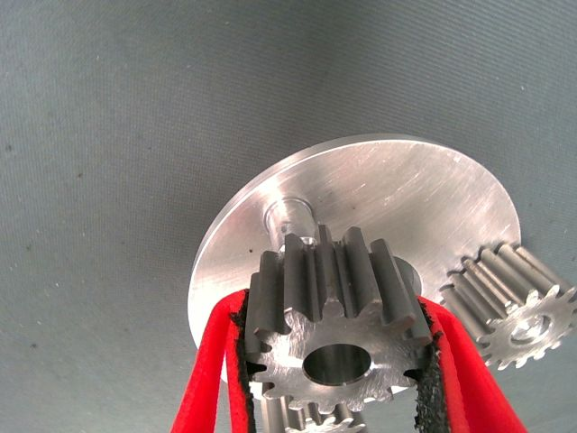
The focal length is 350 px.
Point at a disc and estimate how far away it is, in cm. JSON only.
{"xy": [380, 194], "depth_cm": 12.1}
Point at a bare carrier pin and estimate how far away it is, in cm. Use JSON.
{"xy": [287, 217], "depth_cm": 11.0}
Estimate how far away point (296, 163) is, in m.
0.110
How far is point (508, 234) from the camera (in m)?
0.143
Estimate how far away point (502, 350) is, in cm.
13.6
